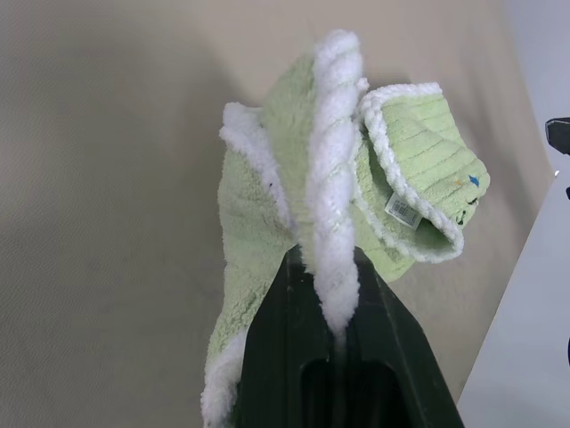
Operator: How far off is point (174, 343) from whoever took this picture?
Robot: Depth: 13 cm.
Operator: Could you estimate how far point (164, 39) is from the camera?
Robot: Depth: 14 cm.
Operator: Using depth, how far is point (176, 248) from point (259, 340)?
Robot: Roughly 8 cm in a straight line.
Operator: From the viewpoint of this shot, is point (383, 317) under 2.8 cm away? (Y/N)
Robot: N
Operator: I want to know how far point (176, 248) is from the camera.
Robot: 13 cm, roughly.
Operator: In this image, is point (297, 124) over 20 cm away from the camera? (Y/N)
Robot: N
